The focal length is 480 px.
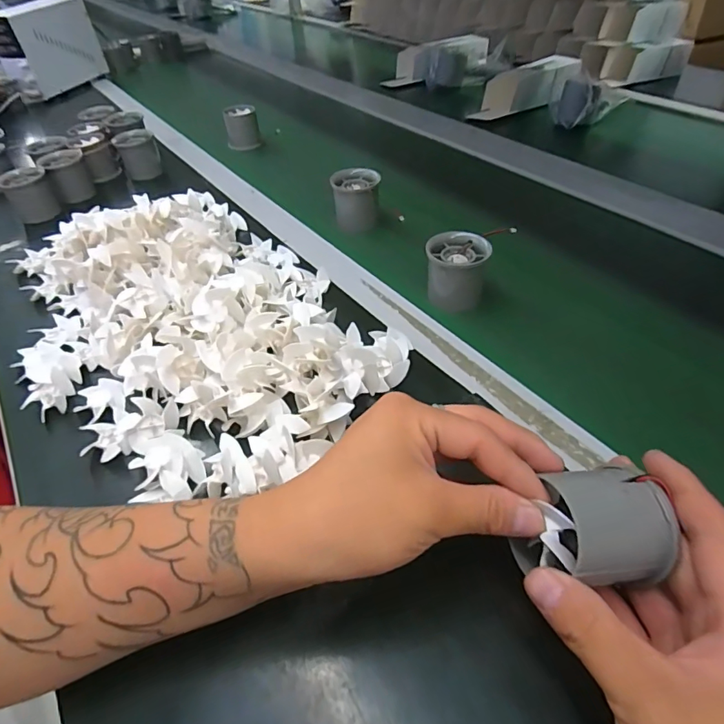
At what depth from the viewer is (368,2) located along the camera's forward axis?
50.48 inches

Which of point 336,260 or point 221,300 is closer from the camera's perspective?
point 221,300

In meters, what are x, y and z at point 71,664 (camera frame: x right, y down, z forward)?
(-0.134, 0.139, 0.222)

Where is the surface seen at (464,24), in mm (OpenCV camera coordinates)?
(235, -776, 1104)

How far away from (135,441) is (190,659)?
0.509 ft

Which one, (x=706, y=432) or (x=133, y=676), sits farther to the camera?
(x=706, y=432)

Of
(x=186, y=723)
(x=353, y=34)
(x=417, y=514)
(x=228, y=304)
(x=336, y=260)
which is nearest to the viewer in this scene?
(x=417, y=514)

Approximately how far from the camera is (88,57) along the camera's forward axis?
3.564 ft

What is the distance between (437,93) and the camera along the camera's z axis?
3.069 ft

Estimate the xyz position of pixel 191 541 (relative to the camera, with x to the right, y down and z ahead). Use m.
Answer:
(-0.078, 0.082, 0.218)

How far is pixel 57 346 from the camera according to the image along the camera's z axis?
0.428m

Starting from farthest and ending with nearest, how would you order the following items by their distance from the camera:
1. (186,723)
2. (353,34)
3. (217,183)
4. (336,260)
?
(353,34), (217,183), (336,260), (186,723)

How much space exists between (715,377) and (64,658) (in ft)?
1.610

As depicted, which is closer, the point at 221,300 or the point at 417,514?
the point at 417,514

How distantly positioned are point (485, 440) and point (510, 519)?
3.6cm

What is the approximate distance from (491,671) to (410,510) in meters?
0.108

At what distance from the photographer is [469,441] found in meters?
0.224

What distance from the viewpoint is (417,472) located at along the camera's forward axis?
0.695 ft

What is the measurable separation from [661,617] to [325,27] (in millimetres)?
1725

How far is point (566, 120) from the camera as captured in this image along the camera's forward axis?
754 mm

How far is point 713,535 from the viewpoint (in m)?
0.194

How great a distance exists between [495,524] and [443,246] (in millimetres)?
286

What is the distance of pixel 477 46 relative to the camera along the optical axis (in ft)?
3.167
